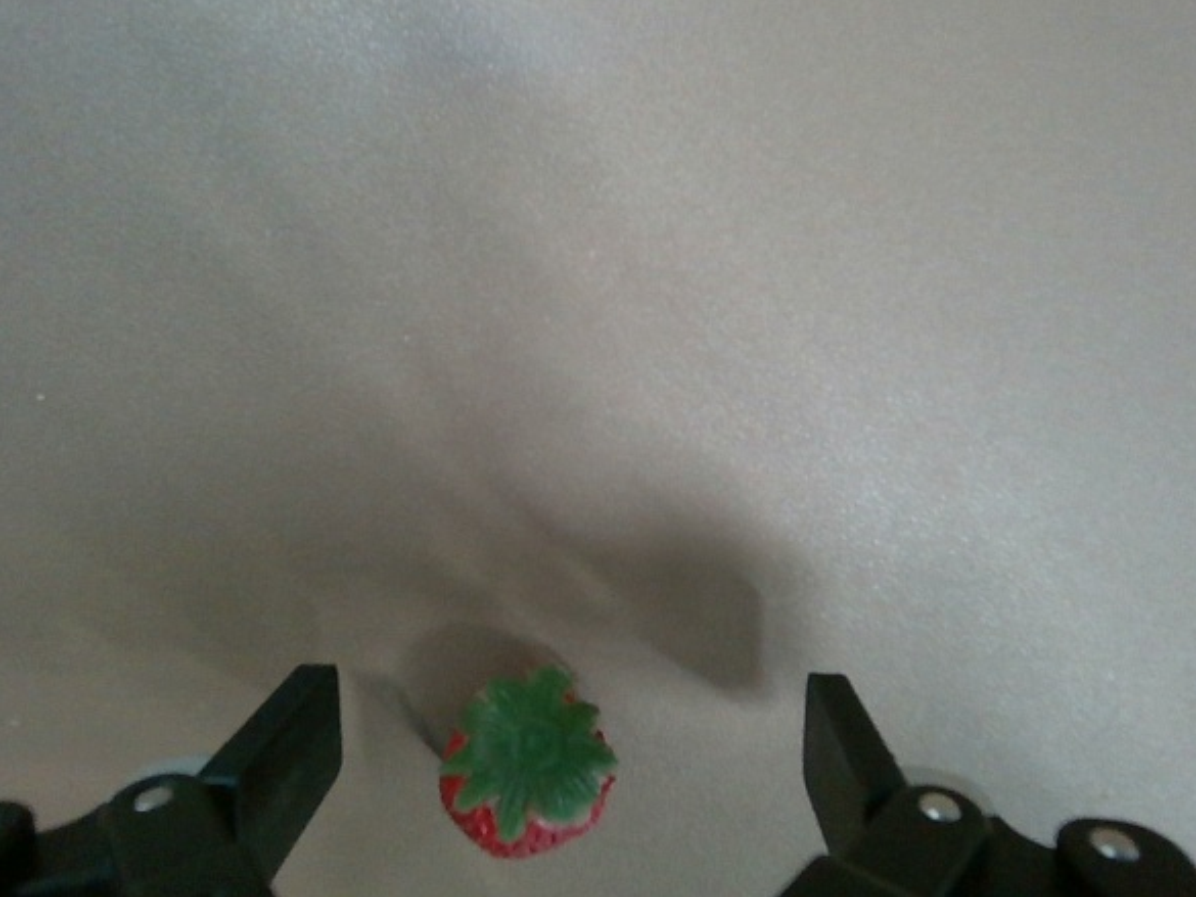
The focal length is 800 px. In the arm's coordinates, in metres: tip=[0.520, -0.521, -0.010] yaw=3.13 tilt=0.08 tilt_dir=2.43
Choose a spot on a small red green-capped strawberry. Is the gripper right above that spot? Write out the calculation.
Small red green-capped strawberry: at (528, 765)
Where the gripper would land: (574, 716)
Gap right in the image ≈ -0.009 m
Gap up in the image ≈ 0.003 m
Image right, in the arm's axes = (cos(yaw), sin(yaw)) = (cos(3.13), sin(3.13)) = (-1.000, 0.012)
Image up, in the arm's axes = (-sin(yaw), cos(yaw)) = (-0.012, -1.000)
Move = gap right * image right + gap up * image up = -0.009 * (-1.000, 0.012) + 0.003 * (-0.012, -1.000) = (0.009, -0.003) m
Goal = tip + move = (0.520, -0.521) + (0.009, -0.003) = (0.529, -0.524) m
Length of the move = sqrt(0.009^2 + (-0.003)^2) = 0.009 m
Lined up (within 0.02 m)? 0.009 < 0.02, so yes
